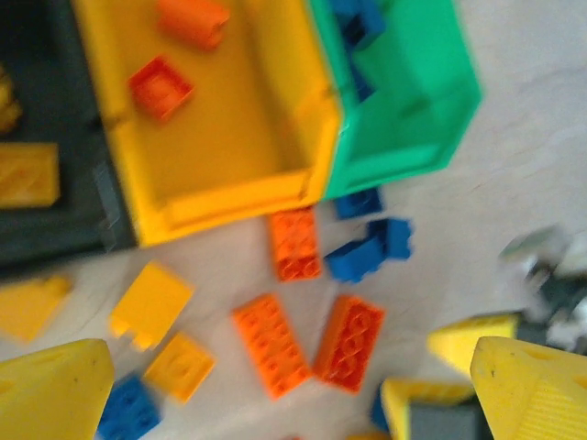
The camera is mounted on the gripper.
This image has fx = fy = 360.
viewer distance to the yellow-orange bin near (230,198) ... 216 mm
the surface at (78,214) depth from viewpoint ... 221 mm
farther item, the surface at (139,14) vs the surface at (422,79) ... The surface at (422,79)
